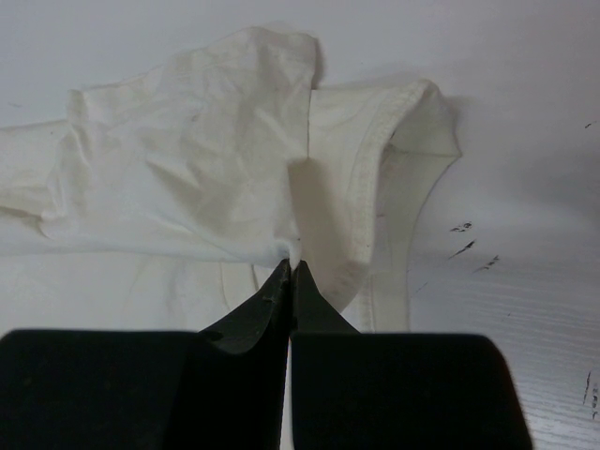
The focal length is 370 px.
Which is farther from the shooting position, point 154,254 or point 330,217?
point 154,254

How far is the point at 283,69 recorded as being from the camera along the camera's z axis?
0.702 ft

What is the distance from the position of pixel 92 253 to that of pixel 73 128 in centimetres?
9.0

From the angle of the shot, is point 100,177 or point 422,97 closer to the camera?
point 422,97

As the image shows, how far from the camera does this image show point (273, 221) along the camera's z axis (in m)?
0.192

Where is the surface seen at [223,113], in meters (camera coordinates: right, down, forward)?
(-0.050, -0.064, 0.217)

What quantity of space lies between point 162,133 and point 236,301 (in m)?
0.116

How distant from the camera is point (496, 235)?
0.184 metres

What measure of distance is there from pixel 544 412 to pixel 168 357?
21.3 centimetres

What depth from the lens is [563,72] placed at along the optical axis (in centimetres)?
17.3

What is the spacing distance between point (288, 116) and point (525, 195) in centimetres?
13.2

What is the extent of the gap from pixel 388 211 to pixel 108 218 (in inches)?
7.14

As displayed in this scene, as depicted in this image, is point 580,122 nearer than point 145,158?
Yes

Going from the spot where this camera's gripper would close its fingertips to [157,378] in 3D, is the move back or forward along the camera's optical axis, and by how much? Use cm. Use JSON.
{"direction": "back", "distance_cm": 11.8}

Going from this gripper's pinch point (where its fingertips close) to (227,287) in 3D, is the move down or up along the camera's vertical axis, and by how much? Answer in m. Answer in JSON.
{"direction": "down", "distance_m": 0.022}

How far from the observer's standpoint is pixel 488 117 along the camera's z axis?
18.4cm

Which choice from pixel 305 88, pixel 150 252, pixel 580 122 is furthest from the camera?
pixel 150 252

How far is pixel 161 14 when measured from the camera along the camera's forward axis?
0.242 meters

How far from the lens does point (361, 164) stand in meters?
0.189

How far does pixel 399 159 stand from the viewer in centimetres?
19.6

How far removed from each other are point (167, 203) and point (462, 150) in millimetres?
167

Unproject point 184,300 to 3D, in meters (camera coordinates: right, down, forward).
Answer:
(-0.082, 0.052, 0.242)

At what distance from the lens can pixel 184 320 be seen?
0.796ft

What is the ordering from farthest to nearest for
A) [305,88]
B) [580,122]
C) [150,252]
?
[150,252] → [305,88] → [580,122]

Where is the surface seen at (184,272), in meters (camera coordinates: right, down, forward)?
(-0.082, 0.033, 0.242)

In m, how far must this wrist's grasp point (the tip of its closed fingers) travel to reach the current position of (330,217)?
0.056

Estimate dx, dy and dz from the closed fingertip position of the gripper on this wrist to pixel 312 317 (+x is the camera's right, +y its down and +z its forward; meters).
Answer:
(0.007, 0.004, -0.060)
